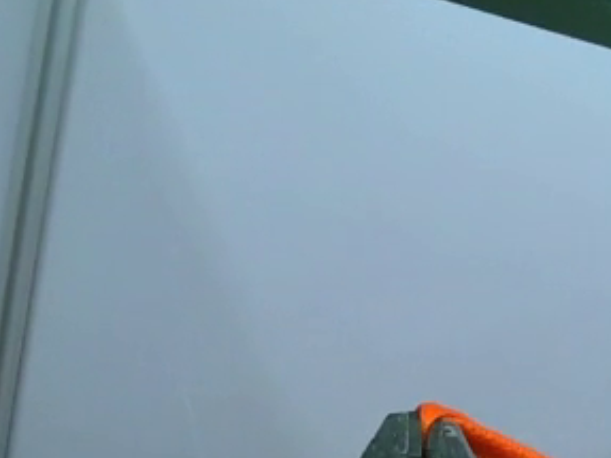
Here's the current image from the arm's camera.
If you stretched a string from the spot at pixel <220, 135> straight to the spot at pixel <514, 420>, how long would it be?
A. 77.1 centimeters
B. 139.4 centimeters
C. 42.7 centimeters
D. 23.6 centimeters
C.
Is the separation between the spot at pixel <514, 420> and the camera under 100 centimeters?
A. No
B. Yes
B.
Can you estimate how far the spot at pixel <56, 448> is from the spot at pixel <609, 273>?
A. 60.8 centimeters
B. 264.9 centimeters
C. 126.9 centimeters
A.
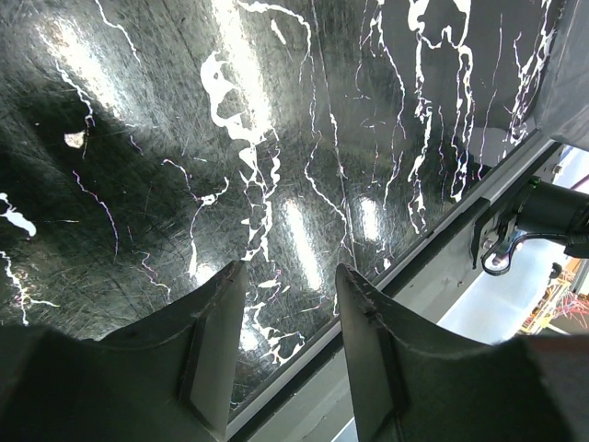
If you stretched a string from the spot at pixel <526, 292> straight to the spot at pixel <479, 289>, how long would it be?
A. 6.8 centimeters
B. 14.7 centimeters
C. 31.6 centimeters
C.
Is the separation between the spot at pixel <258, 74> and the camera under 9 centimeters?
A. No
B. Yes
A.
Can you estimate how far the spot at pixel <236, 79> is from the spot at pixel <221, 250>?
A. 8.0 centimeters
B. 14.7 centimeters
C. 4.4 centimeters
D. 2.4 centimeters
A.
